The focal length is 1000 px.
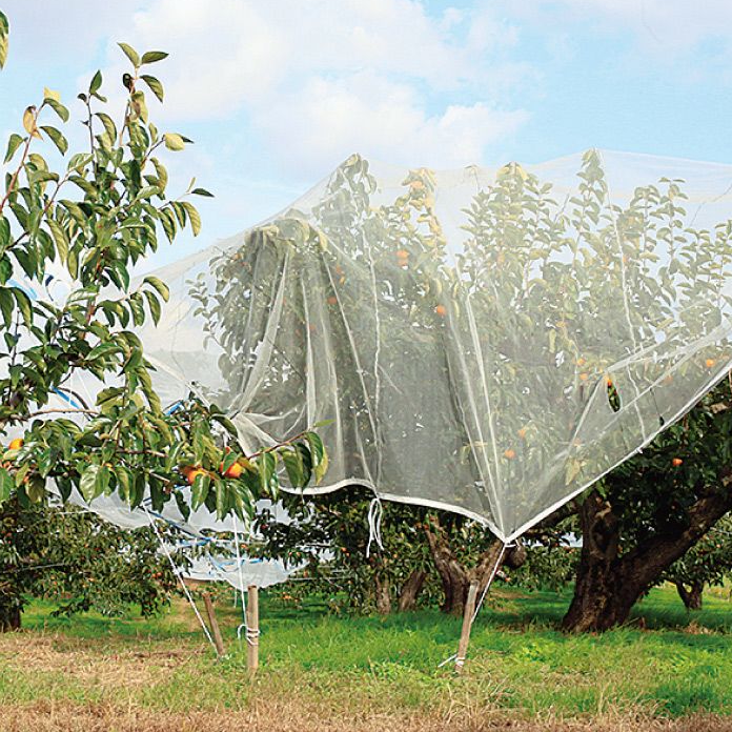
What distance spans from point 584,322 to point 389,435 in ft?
2.98

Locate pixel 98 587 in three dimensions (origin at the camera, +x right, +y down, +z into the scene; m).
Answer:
(-2.51, 2.08, 9.31)

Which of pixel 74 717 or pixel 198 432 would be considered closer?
pixel 198 432

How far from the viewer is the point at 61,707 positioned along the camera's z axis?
5.14 m

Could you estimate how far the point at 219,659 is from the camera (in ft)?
21.8

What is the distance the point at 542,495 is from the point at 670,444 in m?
2.93

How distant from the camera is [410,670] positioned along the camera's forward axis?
592 cm

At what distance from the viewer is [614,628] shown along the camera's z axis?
24.5 ft

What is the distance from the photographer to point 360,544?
8667mm

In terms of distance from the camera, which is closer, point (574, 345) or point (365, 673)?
point (574, 345)

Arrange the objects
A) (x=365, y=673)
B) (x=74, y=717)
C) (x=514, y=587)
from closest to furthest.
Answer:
(x=74, y=717) < (x=365, y=673) < (x=514, y=587)

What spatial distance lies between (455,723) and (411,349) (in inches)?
72.6

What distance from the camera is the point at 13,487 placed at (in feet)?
7.95

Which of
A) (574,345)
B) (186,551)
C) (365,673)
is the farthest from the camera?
(186,551)

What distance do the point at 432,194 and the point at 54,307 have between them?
1.94 m

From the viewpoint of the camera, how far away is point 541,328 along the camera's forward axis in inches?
160

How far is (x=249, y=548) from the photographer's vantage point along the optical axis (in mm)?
7557

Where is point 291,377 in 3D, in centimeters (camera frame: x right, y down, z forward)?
(-31, 5, 421)

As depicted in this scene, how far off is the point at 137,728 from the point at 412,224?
260 cm

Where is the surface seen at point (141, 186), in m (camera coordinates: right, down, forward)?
(-0.69, -0.55, 3.06)

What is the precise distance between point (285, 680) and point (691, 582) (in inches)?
224

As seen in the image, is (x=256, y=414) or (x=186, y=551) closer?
(x=256, y=414)

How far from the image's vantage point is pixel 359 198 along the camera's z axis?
14.3 ft
